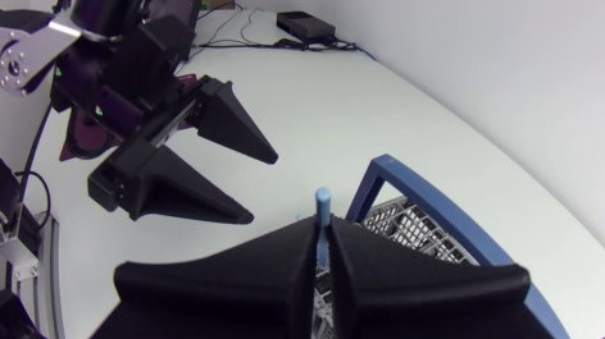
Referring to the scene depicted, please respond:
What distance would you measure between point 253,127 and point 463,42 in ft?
1.954

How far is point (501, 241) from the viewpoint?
386 millimetres

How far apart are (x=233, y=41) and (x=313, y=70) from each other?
33.3 cm

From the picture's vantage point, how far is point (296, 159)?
0.506 m

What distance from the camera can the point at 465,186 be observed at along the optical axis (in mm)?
476

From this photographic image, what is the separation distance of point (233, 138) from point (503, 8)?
0.604 metres

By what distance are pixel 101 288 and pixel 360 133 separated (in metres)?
0.528

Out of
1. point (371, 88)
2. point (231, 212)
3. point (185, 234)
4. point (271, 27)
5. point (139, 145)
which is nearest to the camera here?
point (139, 145)

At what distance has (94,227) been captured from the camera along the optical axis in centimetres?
36.7

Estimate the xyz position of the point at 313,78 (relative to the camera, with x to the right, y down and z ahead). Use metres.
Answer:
(0.026, -0.235, 0.728)

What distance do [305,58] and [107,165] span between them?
2.513 feet

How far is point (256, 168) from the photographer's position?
0.487 metres

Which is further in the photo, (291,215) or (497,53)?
(497,53)

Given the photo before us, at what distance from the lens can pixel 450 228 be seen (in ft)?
0.501

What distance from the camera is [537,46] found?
0.405 m

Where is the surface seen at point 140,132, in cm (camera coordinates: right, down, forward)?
(-10.7, -2.2, 16.9)

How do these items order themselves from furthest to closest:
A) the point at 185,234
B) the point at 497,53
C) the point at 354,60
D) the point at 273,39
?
the point at 273,39, the point at 354,60, the point at 497,53, the point at 185,234

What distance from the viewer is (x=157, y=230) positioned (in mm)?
380

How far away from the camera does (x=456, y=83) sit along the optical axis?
0.633 metres

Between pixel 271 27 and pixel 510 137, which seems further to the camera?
pixel 271 27

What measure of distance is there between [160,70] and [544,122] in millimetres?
665

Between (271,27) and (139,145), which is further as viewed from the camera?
(271,27)

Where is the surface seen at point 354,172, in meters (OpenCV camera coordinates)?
(0.088, 0.005, 0.491)
